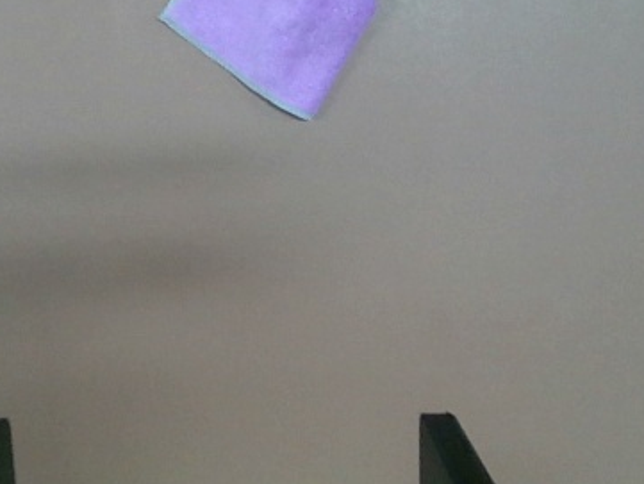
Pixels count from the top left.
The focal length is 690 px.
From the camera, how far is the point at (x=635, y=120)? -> 0.640 m
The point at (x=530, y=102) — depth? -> 0.630 m
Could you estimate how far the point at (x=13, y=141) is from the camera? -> 0.609 m
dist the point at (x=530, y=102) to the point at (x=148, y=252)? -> 0.377 m
